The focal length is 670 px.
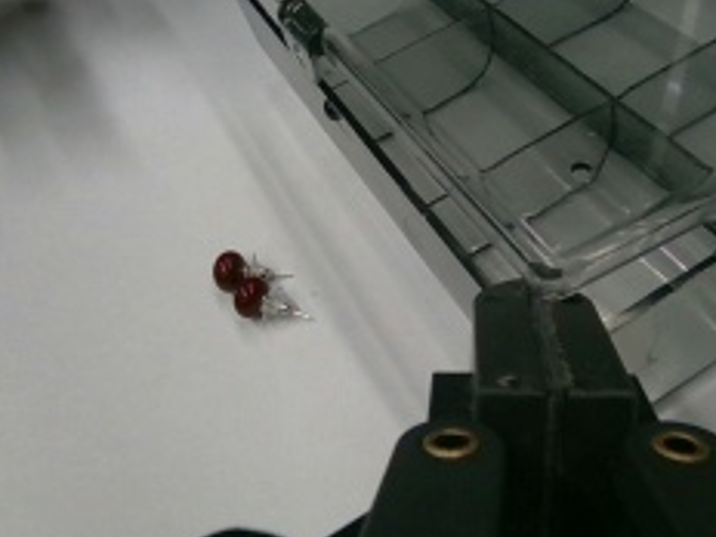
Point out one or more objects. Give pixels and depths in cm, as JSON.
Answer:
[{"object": "studs", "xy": [242, 285], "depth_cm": 18.3}, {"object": "dividers", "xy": [668, 84], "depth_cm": 17.2}]

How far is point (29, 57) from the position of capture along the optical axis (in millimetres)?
318

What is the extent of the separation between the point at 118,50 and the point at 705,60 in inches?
9.18

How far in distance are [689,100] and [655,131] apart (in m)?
0.032

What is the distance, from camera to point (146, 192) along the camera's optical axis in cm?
23.4

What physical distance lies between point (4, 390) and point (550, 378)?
6.76 inches

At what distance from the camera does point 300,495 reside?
0.493ft

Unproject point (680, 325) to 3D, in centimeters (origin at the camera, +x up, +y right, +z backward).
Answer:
(-1.0, 5.8, -11.4)

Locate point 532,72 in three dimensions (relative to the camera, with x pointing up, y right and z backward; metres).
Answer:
(0.059, 0.053, -0.198)

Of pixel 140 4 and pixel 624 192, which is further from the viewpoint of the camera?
pixel 140 4

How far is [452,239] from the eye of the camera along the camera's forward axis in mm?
110

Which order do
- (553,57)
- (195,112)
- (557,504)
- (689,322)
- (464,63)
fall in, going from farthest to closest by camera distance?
(195,112)
(464,63)
(553,57)
(689,322)
(557,504)

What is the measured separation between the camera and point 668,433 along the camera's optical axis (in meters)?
0.067

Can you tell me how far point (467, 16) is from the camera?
0.708 ft

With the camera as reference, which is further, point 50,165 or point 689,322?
point 50,165

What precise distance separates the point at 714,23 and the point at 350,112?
0.406 ft

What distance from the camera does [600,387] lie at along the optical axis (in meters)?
0.071

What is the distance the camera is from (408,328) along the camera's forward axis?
6.62 inches
